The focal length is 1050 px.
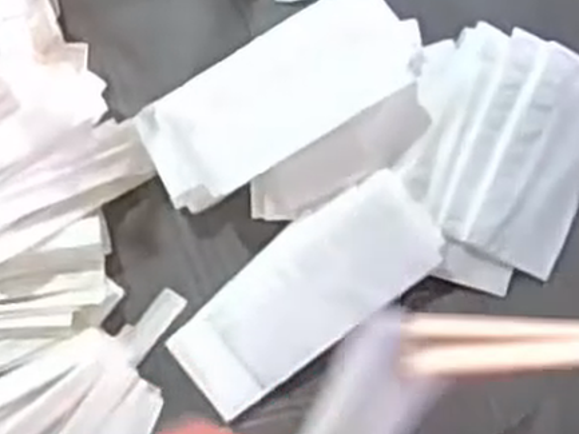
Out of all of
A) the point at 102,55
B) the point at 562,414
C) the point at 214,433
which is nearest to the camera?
the point at 214,433

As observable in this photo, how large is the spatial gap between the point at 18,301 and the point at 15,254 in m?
0.026

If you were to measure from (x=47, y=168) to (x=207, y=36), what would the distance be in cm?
9.9

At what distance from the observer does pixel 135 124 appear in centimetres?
47.5

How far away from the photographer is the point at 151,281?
479 millimetres

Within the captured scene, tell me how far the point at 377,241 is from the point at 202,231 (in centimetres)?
8.1

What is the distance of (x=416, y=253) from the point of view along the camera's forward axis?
460mm

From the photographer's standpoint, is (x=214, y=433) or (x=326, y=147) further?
(x=326, y=147)

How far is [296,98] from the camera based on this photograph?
46.6cm

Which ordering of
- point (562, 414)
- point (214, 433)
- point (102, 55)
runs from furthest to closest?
point (102, 55) → point (562, 414) → point (214, 433)

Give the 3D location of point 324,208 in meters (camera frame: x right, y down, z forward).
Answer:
(0.016, -0.004, 0.471)

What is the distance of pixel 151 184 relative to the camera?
0.487 m

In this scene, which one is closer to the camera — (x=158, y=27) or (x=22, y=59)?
(x=22, y=59)

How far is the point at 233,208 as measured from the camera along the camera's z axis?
0.482 metres

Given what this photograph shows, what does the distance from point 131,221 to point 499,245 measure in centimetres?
16.8

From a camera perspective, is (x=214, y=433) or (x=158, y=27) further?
(x=158, y=27)

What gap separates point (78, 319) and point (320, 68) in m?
0.157

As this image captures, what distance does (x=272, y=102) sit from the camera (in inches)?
18.29

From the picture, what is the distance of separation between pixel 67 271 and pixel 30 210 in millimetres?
34

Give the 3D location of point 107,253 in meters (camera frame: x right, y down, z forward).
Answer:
(-0.083, 0.017, 0.481)

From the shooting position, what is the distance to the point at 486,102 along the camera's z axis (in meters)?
0.466

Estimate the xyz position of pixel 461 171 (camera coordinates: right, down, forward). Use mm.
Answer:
(77, -20, 465)

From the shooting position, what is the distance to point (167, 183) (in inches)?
18.51
